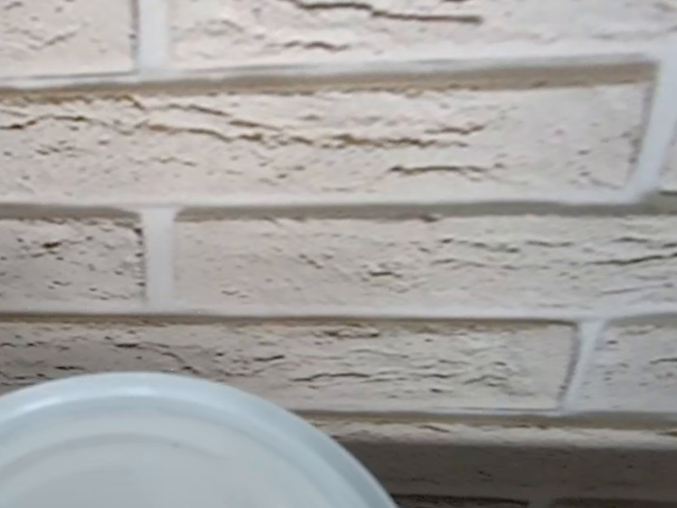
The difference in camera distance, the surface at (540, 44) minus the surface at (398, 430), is -6.2 cm.
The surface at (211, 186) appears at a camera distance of 23.9 cm.
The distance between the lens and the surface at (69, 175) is 22.6 cm.
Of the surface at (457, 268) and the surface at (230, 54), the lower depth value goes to the surface at (230, 54).
